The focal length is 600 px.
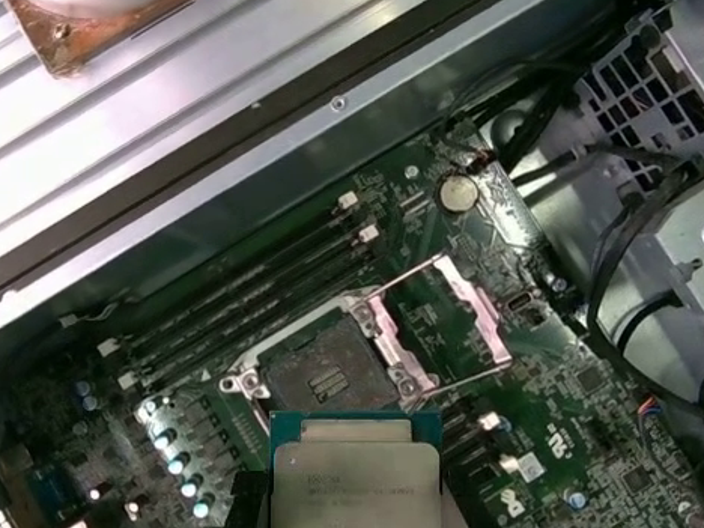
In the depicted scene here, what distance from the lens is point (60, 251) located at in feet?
0.57

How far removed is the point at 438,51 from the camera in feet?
0.60

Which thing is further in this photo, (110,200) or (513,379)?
(513,379)

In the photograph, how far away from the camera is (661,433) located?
0.33 metres

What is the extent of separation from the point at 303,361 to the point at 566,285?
149 millimetres

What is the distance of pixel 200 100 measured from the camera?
1.151ft

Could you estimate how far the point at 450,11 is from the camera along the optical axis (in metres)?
0.18

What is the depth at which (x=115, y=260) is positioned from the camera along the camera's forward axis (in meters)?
0.18

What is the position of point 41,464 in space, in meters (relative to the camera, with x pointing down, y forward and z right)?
(0.107, 0.310, -0.167)

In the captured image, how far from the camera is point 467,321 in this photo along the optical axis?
0.33 meters

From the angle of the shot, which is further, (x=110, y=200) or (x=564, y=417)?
(x=564, y=417)

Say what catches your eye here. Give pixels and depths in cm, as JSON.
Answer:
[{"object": "cpu cover", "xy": [438, 325], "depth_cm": 32.7}]

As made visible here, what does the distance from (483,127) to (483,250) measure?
3.04 inches

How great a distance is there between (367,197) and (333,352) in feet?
0.28

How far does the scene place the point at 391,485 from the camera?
0.15m

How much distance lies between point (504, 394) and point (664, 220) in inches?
4.91

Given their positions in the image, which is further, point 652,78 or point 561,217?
point 561,217

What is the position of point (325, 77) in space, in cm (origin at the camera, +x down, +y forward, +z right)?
(-5.6, 17.9, -0.8)
